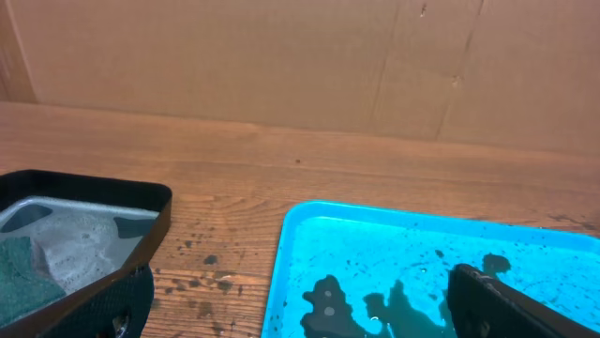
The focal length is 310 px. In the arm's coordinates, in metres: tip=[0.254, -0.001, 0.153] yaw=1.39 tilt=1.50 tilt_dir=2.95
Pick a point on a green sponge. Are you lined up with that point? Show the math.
Green sponge: at (30, 290)
Spot straight below the gripper: below the image
Offset right in the image ≈ -0.189 m
Offset up in the image ≈ 0.085 m
Image right, in the arm's axes = (cos(yaw), sin(yaw)) = (cos(1.39), sin(1.39)) = (0.180, 0.984)
Image up, in the arm's axes = (-sin(yaw), cos(yaw)) = (-0.984, 0.180)
Move = offset right × image right + offset up × image up = -0.189 × (0.180, 0.984) + 0.085 × (-0.984, 0.180) = (-0.118, -0.171) m
Target = tip + move = (0.254, -0.001) + (-0.118, -0.171) = (0.136, -0.172) m
Distance to move = √((-0.118)² + (-0.171)²) = 0.208 m
Lined up (within 0.02 m)? 0.208 ≥ 0.02, so no
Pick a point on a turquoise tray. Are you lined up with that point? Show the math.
Turquoise tray: at (388, 252)
Spot straight below the gripper: below the image
Offset right in the image ≈ 0.116 m
Offset up in the image ≈ 0.179 m
Image right, in the arm's axes = (cos(yaw), sin(yaw)) = (cos(1.39), sin(1.39)) = (0.180, 0.984)
Image up, in the arm's axes = (-sin(yaw), cos(yaw)) = (-0.984, 0.180)
Move = offset right × image right + offset up × image up = 0.116 × (0.180, 0.984) + 0.179 × (-0.984, 0.180) = (-0.155, 0.146) m
Target = tip + move = (0.254, -0.001) + (-0.155, 0.146) = (0.099, 0.145) m
Distance to move = √((-0.155)² + 0.146²) = 0.213 m
Lined up (within 0.02 m)? 0.213 ≥ 0.02, so no
